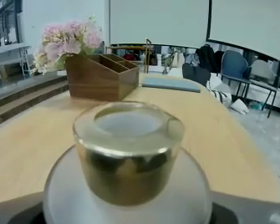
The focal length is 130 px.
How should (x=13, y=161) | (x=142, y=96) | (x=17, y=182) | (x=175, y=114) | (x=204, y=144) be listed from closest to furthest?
(x=17, y=182)
(x=13, y=161)
(x=204, y=144)
(x=175, y=114)
(x=142, y=96)

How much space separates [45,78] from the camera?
6.280 feet

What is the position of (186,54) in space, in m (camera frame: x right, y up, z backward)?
(0.789, 0.962, -1.999)

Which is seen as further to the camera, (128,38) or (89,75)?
(128,38)

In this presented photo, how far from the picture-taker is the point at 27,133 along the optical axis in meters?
0.17

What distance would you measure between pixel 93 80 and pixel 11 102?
1804 millimetres

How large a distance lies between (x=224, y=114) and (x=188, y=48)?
6.787 feet

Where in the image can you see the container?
(126,181)

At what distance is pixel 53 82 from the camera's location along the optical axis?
1.93 meters

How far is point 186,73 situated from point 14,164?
1945 millimetres

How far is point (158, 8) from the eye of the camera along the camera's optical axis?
69.67 inches

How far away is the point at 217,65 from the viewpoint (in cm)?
191.1

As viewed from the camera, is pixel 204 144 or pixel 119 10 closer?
pixel 204 144

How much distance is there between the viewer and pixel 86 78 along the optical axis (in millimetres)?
286

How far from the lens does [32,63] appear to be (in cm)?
215.3

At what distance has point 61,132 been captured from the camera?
0.18 meters

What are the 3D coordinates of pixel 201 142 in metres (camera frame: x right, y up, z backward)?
(0.099, -0.048, -0.194)

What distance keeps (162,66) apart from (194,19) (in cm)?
93.3
